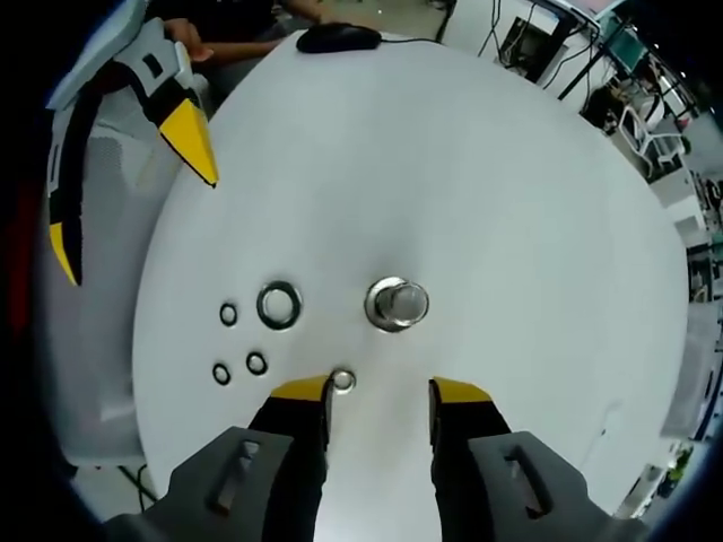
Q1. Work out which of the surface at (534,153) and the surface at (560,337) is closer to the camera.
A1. The surface at (560,337).

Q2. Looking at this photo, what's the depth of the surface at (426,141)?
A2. 18.3 centimeters.

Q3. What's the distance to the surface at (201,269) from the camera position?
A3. 16.3 centimeters.

